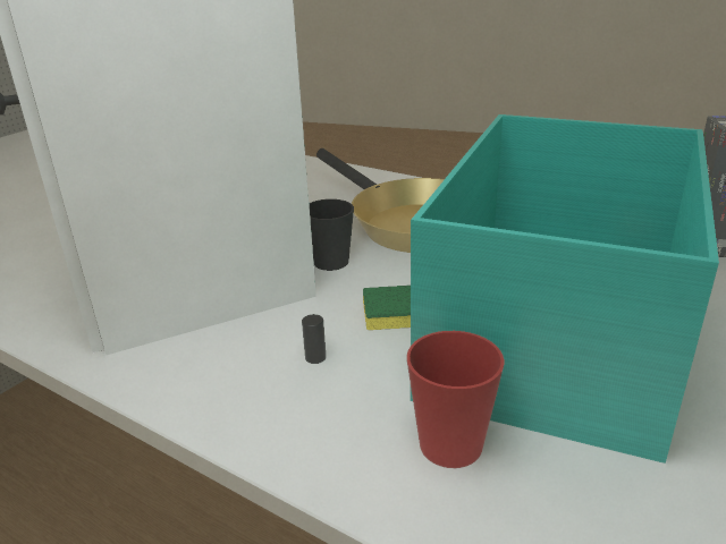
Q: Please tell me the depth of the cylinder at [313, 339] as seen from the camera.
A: Depth: 760 mm.
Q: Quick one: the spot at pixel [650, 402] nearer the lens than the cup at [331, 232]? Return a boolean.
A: true
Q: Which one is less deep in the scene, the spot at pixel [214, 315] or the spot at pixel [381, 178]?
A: Looks like the spot at pixel [214, 315].
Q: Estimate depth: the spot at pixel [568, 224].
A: 939 mm.
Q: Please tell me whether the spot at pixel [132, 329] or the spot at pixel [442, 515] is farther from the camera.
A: Probably the spot at pixel [132, 329].
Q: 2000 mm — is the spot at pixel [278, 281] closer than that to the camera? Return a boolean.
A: true
